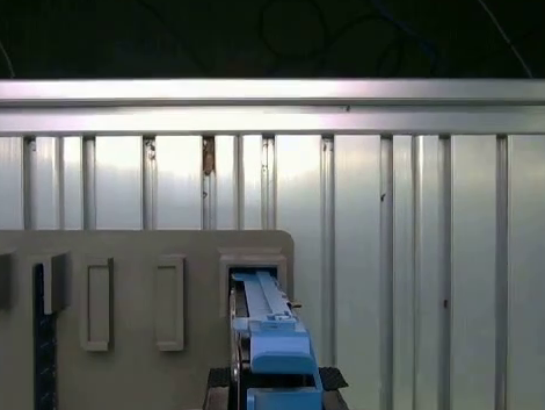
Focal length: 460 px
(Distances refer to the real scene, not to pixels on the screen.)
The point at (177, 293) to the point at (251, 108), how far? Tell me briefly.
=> Roughly 131 millimeters in a straight line.
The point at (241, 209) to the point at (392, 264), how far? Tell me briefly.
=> Roughly 109 millimeters in a straight line.
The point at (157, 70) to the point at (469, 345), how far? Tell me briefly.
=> Roughly 997 millimeters in a straight line.
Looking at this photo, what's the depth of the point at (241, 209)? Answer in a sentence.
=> I'd say 310 millimeters.
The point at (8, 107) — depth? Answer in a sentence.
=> It's 296 millimeters away.
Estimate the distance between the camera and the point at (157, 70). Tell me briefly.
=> Depth: 1120 millimeters.
